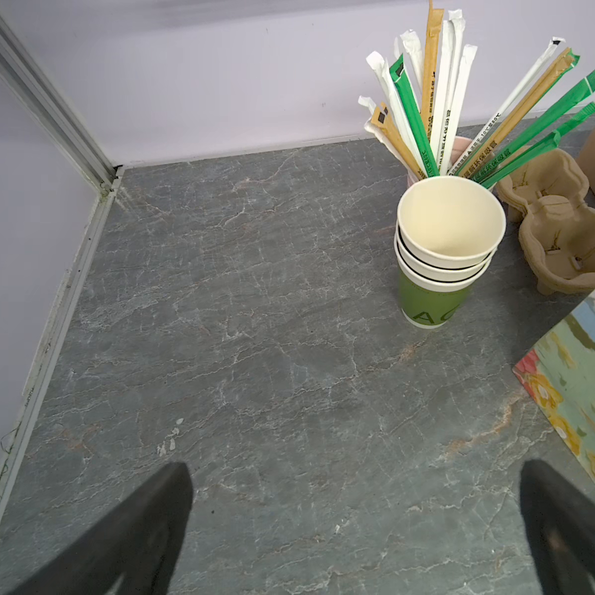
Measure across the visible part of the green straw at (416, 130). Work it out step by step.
True span ≈ 9.9 cm
Endpoints: (395, 61), (431, 176)
Span in pixels = √((431 − 395)² + (176 − 61)²) = 121 px
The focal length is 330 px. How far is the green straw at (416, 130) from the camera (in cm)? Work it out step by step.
Distance = focal length × true span / span in pixels = 330 × 9.9 / 121 = 27.0 cm
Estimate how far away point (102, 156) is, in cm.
57.5
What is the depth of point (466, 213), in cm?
31.1
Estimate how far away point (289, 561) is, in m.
0.291
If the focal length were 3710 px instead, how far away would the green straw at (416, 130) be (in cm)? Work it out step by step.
Distance = focal length × true span / span in pixels = 3710 × 9.9 / 121 = 303.5 cm
